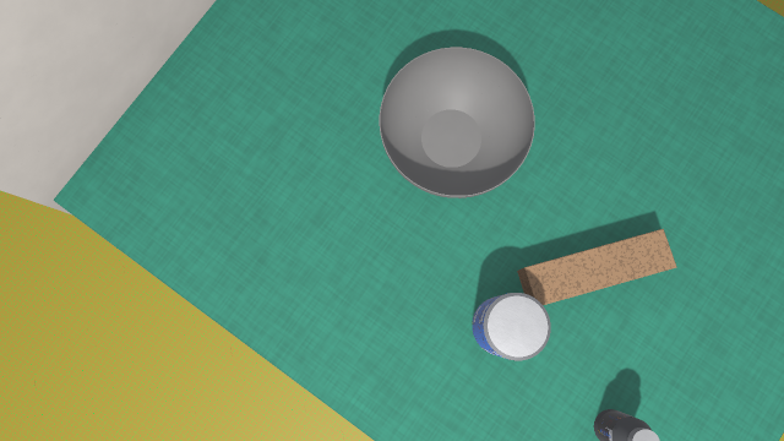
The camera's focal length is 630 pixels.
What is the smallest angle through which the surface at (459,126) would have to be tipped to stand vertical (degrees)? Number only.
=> 90
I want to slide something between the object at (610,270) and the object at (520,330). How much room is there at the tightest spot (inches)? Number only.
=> 0.2
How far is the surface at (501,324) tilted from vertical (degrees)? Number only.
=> 90
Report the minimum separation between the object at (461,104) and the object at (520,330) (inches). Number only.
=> 4.8
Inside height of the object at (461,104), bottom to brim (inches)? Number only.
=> 2.9
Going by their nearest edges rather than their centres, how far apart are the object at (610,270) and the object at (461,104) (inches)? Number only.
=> 4.0
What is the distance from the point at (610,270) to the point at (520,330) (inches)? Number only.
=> 6.1
